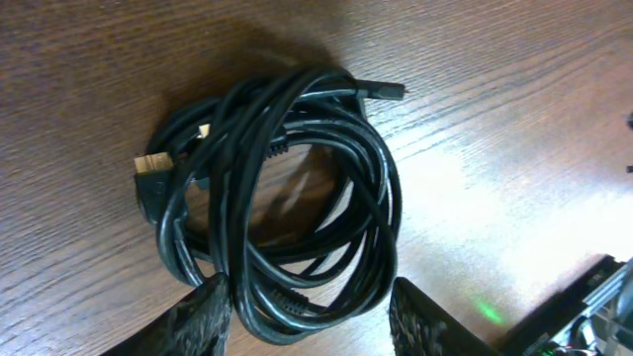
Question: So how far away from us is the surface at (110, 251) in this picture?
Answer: The surface at (110, 251) sits about 5.7 inches away.

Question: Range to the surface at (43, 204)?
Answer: I'd estimate 5.0 inches.

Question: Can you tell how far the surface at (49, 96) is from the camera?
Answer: Its depth is about 4.6 inches.

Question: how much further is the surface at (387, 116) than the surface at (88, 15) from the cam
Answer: Just about 3.0 inches.

